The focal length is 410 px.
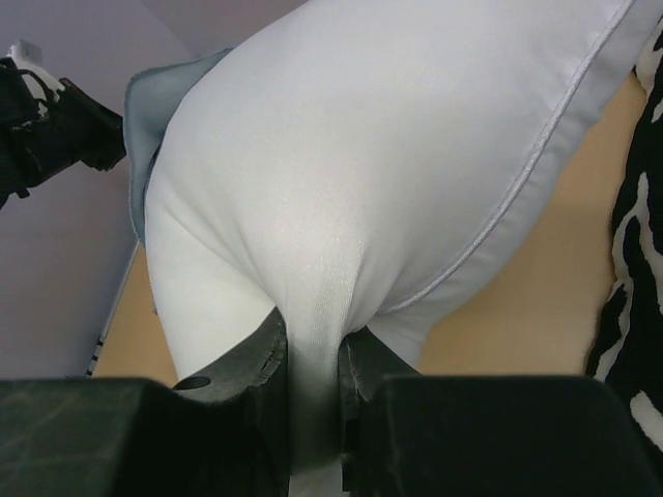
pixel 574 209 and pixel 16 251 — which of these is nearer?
pixel 574 209

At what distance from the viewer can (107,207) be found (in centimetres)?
80.7

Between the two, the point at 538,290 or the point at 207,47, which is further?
the point at 207,47

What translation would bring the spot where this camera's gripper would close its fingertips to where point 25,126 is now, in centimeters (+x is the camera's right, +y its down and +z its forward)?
(-30.7, -14.6, 26.1)

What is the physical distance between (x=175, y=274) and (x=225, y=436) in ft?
0.364

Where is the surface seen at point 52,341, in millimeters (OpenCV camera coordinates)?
(-525, 168, 756)

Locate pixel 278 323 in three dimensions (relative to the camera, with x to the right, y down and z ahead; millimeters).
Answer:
(-15, 20, 112)

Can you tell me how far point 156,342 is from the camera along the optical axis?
728 millimetres

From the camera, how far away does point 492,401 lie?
0.033m

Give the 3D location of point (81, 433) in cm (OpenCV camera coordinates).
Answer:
(-2.0, 1.4, 3.1)

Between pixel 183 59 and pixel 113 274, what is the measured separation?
499 mm

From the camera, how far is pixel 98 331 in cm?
83.6

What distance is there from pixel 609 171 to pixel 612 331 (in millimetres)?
208

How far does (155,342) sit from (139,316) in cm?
7.1

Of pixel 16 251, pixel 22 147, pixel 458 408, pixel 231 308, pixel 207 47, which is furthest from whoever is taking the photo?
pixel 207 47

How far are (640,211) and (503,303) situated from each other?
179 millimetres

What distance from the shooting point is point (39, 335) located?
73.7cm

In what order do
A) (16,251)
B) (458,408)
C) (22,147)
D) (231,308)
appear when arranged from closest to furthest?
(458,408) < (231,308) < (22,147) < (16,251)

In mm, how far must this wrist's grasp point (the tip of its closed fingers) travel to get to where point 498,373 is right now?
424

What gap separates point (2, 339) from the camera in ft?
2.245

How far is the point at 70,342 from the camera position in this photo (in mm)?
788

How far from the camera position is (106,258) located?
2.697 feet

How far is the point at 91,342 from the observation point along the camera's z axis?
0.826 m

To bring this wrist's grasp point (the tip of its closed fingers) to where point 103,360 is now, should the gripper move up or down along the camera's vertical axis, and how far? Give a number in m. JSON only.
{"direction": "down", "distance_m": 0.189}

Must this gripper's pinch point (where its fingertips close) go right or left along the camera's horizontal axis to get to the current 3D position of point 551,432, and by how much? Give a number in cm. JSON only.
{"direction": "right", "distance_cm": 2.2}

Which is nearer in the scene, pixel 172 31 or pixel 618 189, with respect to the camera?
pixel 618 189

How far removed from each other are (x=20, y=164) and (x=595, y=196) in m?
0.648
